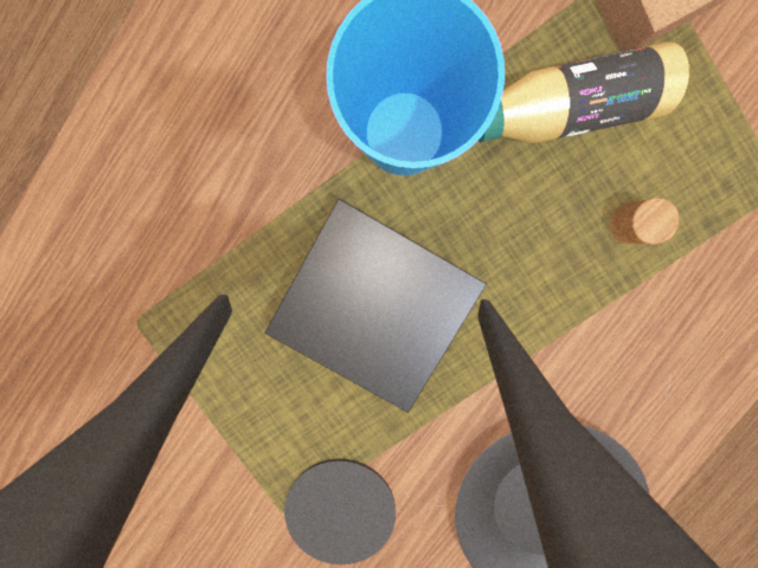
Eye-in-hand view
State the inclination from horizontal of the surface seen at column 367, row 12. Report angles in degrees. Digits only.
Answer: 80
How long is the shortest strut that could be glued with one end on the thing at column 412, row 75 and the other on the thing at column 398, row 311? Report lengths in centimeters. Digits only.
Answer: 3.3
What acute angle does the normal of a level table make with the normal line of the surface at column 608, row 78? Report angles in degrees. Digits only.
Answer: 6
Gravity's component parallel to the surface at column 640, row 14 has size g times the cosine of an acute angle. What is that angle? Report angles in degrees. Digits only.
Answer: 1
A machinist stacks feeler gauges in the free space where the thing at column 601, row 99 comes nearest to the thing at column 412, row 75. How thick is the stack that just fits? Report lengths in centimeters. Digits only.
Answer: 1.4
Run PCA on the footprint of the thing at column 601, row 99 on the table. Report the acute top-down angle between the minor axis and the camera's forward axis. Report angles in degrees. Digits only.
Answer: 12
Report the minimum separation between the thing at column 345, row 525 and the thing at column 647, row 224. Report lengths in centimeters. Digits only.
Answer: 27.0
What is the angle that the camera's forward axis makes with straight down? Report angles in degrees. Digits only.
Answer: 6
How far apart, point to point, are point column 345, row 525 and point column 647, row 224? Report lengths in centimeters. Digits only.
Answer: 33.4
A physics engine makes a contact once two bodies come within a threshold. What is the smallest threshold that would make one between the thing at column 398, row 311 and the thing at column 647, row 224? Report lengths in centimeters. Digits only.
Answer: 11.0
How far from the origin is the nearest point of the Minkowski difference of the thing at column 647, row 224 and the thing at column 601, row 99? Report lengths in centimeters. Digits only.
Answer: 5.5
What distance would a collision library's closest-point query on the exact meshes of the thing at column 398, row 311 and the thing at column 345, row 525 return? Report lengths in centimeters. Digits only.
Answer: 6.7
